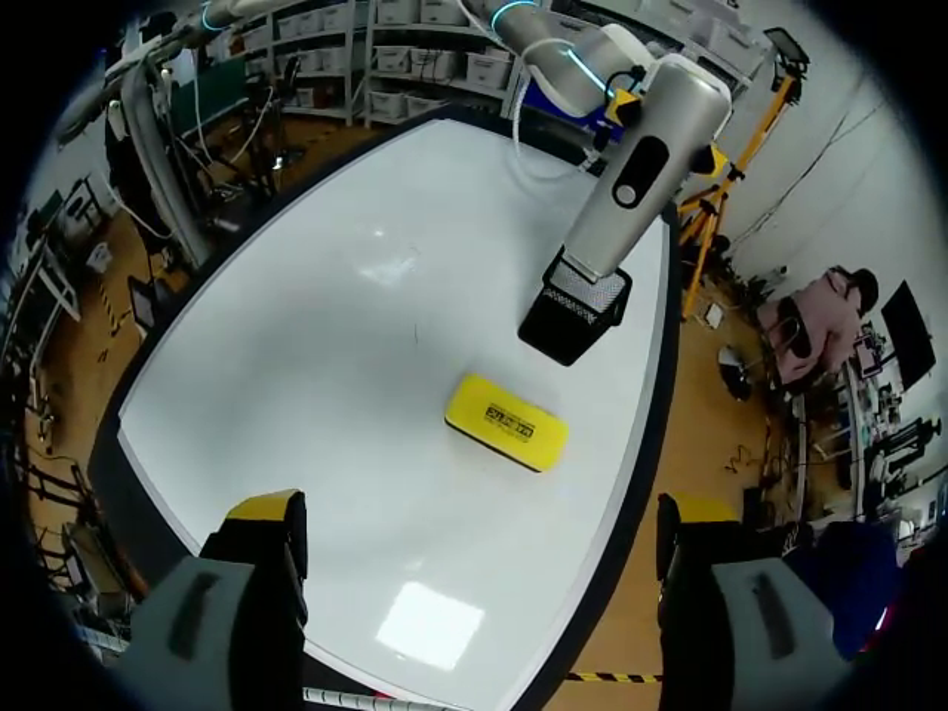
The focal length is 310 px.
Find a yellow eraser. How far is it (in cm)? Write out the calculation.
Location: (492, 415)
Edge pixels: (453, 394), (558, 452)
Size in pixels = sqrt((558 - 453)**2 + (452 - 394)**2) = 120 px
Actual size ~ 10.9 cm
Depth = focal length * actual size / size in pixels = 310 * 10.9 / 120 = 28.2 cm
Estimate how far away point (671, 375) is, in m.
0.366
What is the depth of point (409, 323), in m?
0.327
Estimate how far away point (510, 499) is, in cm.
26.8
